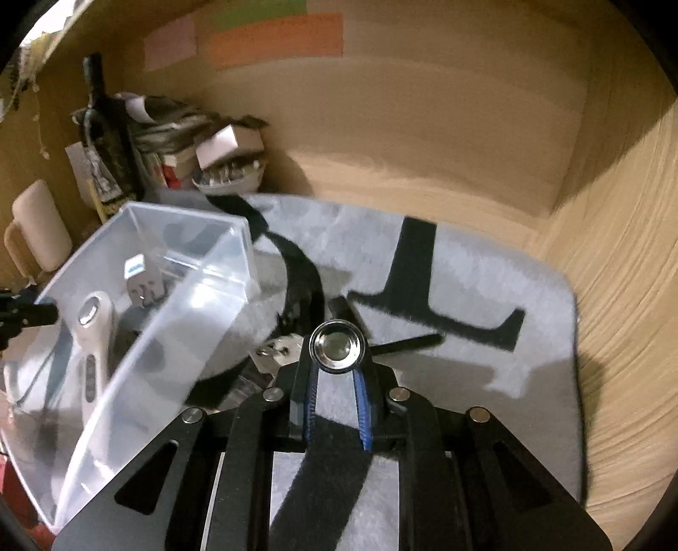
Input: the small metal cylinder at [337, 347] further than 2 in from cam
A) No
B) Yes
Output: B
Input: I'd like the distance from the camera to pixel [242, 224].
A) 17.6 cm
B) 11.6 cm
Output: A
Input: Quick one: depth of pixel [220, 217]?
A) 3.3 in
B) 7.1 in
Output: B
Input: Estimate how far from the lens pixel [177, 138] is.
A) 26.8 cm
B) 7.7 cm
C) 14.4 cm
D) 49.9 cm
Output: A
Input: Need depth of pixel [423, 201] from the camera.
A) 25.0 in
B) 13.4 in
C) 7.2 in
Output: B
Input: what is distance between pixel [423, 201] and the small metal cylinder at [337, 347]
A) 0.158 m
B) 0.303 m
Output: B
